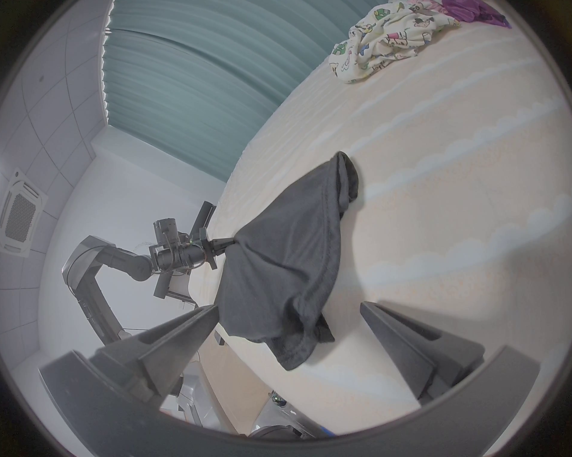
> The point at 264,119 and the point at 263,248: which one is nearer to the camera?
the point at 263,248
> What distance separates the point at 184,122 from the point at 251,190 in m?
around 2.02 meters
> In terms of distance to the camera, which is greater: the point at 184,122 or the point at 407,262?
the point at 184,122
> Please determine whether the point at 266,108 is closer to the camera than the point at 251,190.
no
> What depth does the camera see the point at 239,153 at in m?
around 1.97 meters
